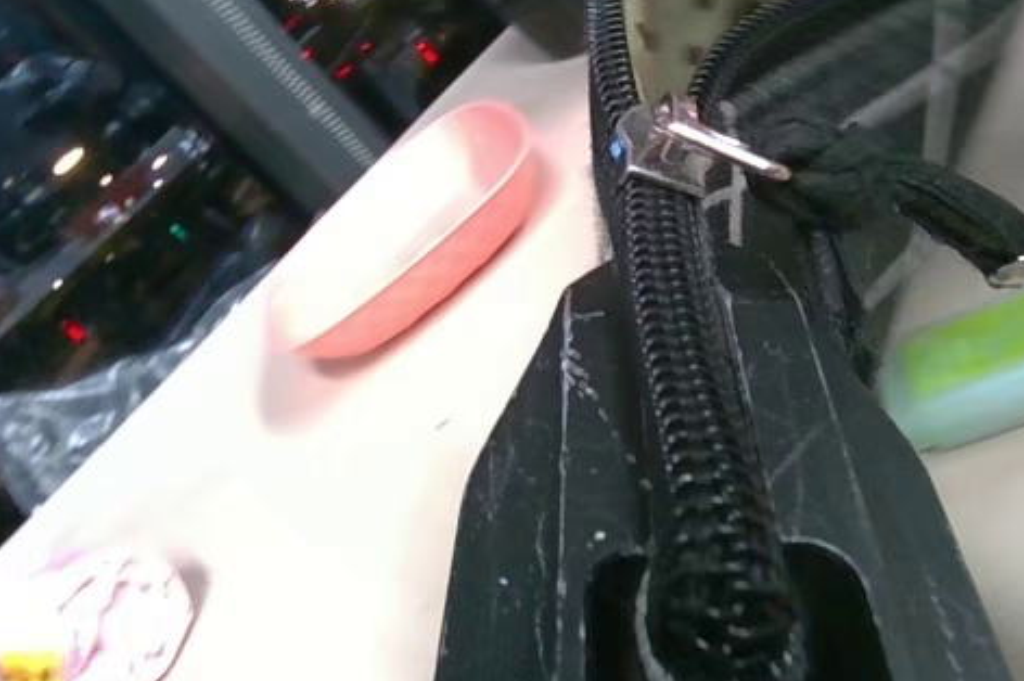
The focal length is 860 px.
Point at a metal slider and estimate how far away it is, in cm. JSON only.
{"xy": [662, 146], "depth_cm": 8.0}
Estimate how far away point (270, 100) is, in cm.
75.2
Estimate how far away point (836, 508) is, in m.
0.059
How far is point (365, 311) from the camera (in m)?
0.340
